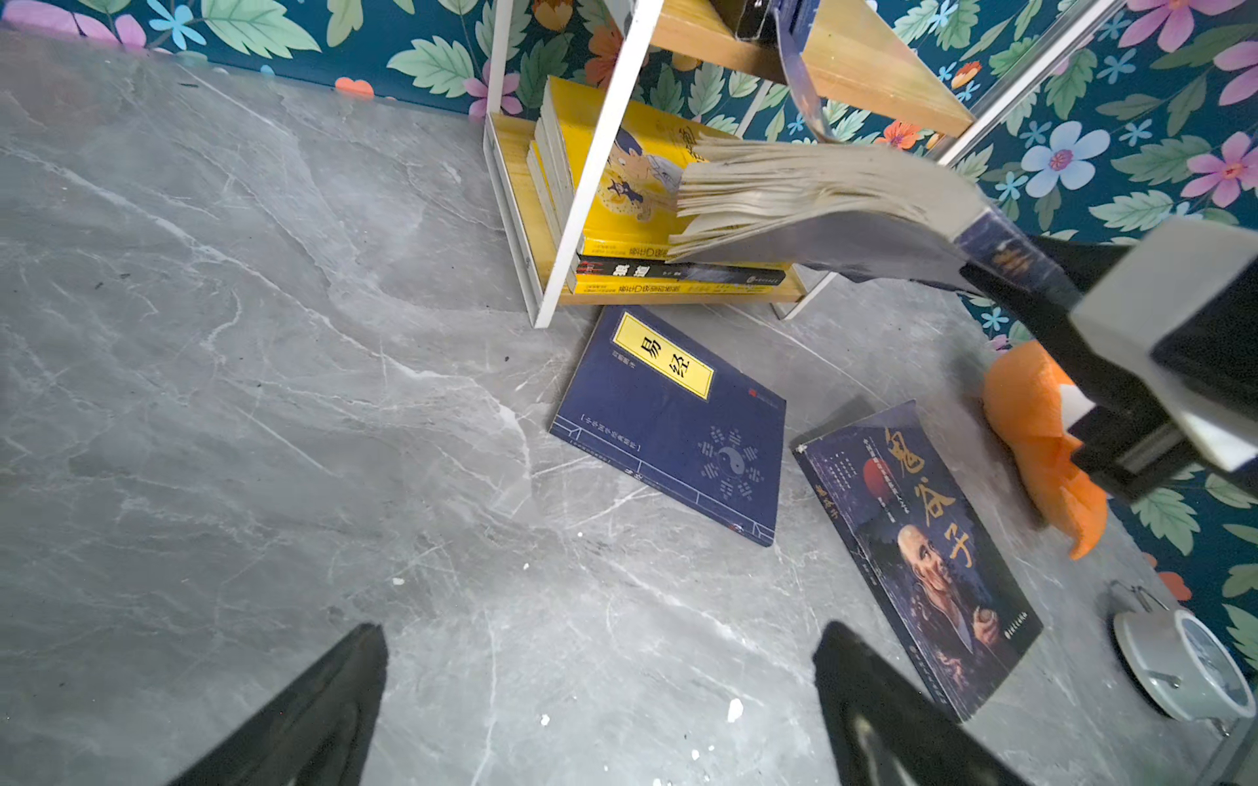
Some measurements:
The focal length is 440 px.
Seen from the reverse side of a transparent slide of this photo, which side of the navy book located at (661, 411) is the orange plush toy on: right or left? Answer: Left
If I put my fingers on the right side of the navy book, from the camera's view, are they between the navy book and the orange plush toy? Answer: Yes
